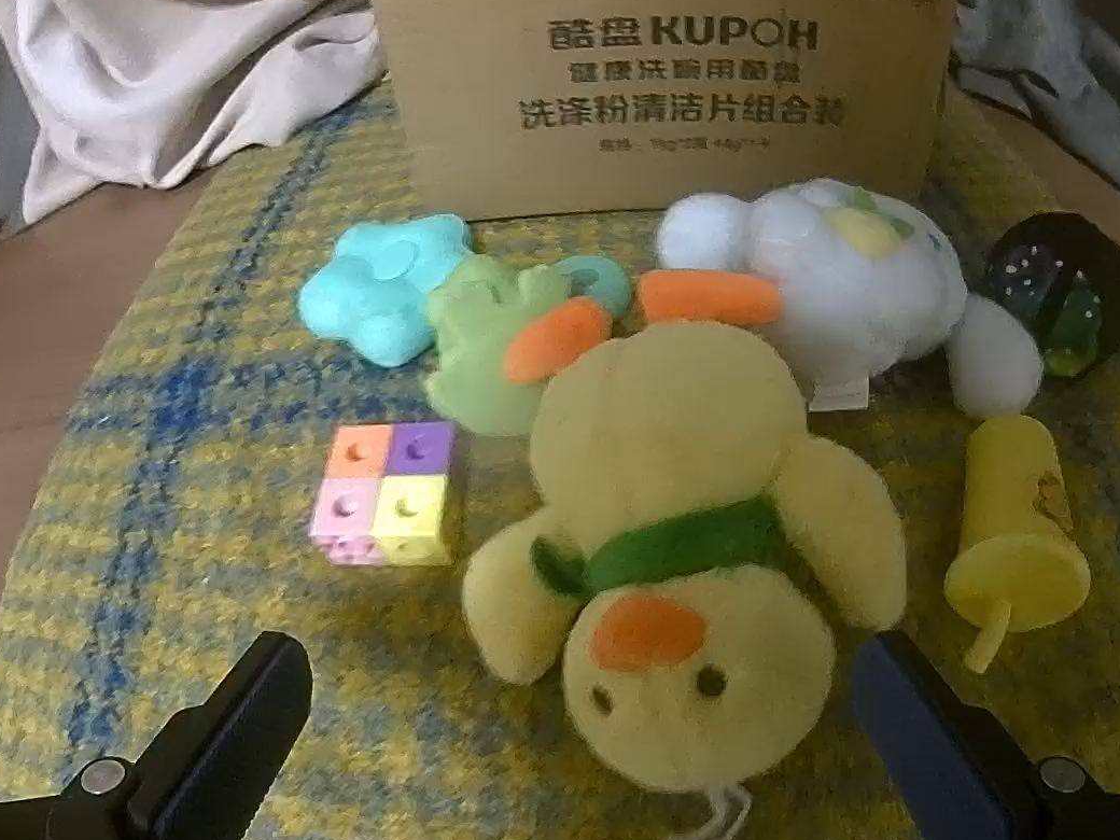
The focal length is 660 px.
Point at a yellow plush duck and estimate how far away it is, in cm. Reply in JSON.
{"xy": [676, 536], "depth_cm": 13.2}
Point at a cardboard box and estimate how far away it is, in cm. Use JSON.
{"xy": [666, 52], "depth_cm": 21.9}
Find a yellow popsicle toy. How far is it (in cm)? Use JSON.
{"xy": [1016, 526], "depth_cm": 13.9}
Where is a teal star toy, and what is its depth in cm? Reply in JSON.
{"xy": [380, 294], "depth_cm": 23.5}
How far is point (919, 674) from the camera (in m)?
0.09
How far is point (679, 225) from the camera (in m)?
0.24
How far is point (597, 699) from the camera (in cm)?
12.8
